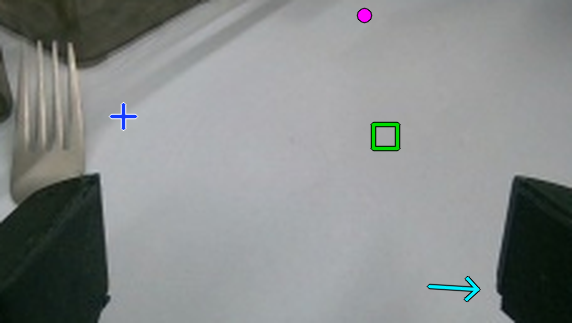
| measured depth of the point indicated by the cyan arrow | 174mm. |
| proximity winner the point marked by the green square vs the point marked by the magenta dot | The point marked by the green square. |
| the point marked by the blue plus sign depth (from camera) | 212mm. |
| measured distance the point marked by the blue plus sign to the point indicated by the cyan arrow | 142mm. |
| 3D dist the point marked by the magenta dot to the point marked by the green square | 98mm. |
